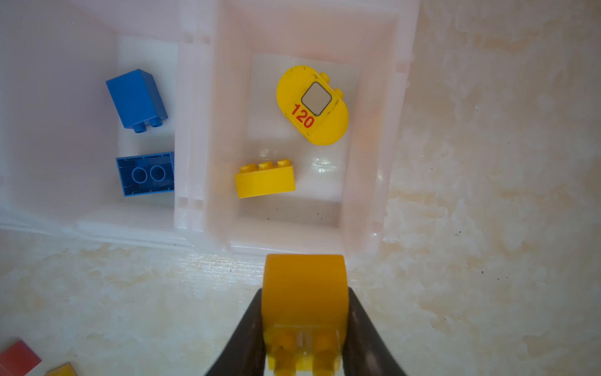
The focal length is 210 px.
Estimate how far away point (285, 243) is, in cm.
17.2
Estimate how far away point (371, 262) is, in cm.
21.9
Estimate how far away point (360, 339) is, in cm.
6.6
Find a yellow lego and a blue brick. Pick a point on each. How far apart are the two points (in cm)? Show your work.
Yellow lego: at (268, 180), depth: about 17.1 cm
Blue brick: at (132, 88), depth: about 17.8 cm
Difference in the image plane: about 13.8 cm
Depth difference = 17.8 - 17.1 = 0.7 cm
Straight-line distance = sqrt(difference in the image plane^2 + depth difference^2) = sqrt(13.8^2 + 0.7^2) = 13.8 cm
